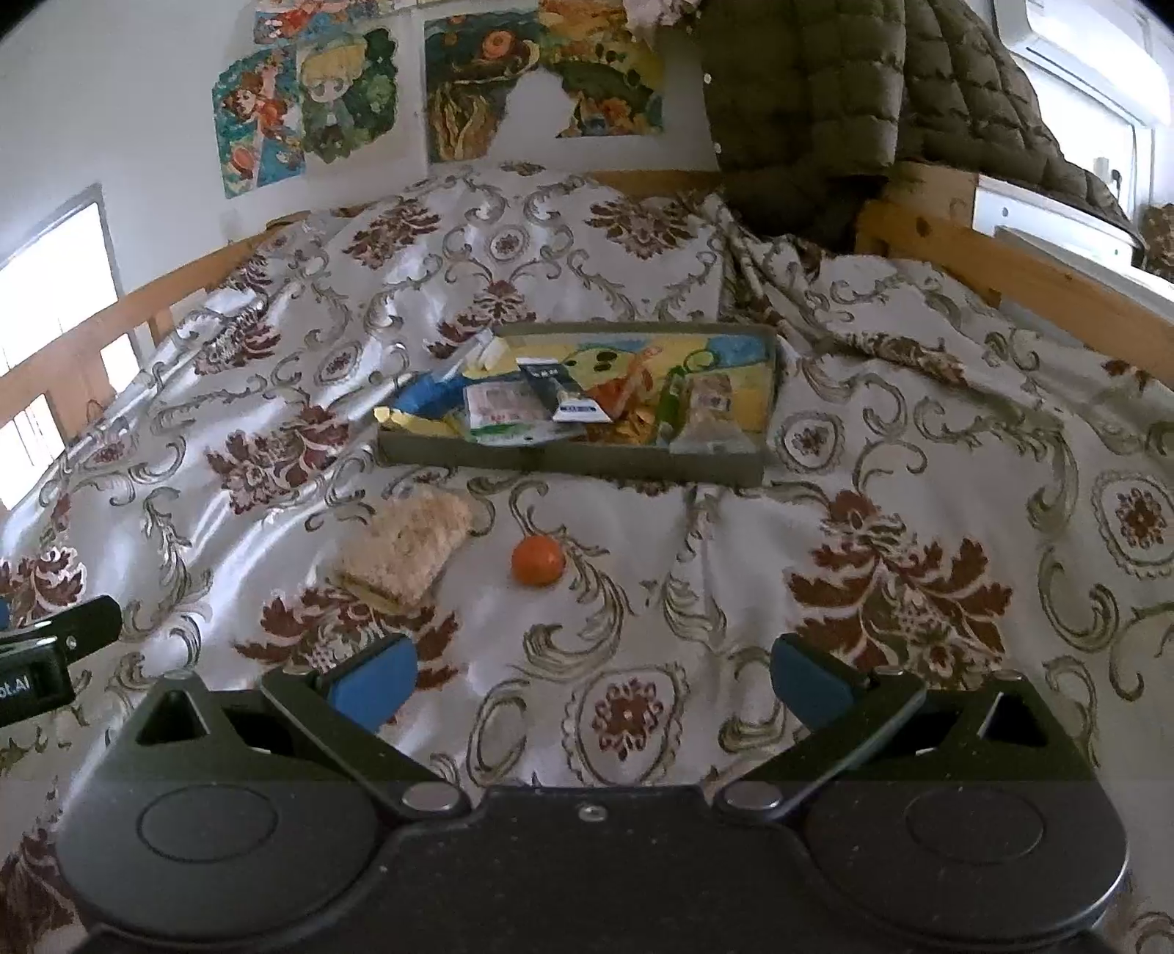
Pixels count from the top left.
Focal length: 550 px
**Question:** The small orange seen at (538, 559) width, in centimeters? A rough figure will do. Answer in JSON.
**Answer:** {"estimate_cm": 4}

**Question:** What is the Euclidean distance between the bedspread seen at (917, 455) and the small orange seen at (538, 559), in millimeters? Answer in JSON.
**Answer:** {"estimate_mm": 301}

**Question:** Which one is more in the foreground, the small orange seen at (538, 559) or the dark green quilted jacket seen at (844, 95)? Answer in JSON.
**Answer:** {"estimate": "small orange"}

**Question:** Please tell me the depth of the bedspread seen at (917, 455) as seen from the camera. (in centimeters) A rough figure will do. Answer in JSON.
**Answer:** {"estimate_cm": 38}

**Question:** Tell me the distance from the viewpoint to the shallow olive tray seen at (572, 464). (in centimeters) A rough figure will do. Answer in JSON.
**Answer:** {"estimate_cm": 44}

